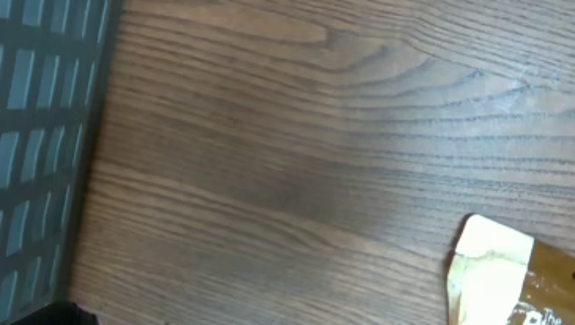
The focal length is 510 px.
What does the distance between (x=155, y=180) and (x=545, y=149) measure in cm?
25.4

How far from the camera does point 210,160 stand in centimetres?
34.1

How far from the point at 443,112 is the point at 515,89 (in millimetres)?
48

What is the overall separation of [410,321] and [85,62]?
0.841 ft

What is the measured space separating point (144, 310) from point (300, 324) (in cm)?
10.6

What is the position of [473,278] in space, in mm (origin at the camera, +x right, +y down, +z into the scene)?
(114, 71, 304)

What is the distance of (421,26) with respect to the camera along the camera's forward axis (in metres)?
0.314

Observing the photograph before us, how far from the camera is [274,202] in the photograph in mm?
338

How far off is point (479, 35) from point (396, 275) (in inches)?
6.41

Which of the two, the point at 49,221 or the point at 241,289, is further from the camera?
the point at 241,289

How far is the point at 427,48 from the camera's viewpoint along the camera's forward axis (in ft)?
1.032

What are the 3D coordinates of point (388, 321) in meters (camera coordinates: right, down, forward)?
(0.067, 0.105, 0.336)

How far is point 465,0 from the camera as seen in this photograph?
30.9 cm

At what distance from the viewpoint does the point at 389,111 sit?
0.322m

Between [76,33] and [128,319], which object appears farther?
[128,319]

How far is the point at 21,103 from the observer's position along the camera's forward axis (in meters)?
0.242

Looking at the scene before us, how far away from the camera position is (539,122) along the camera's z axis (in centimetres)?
31.0

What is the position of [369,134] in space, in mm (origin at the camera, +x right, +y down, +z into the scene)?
(53, -18, 325)

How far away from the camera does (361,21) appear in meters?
0.319

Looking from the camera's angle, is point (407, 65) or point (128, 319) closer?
point (407, 65)

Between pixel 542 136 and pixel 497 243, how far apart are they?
0.074m

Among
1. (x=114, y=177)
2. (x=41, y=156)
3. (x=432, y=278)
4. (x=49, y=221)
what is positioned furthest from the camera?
(x=114, y=177)

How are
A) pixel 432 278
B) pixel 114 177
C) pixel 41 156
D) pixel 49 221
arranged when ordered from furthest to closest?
pixel 114 177, pixel 432 278, pixel 49 221, pixel 41 156
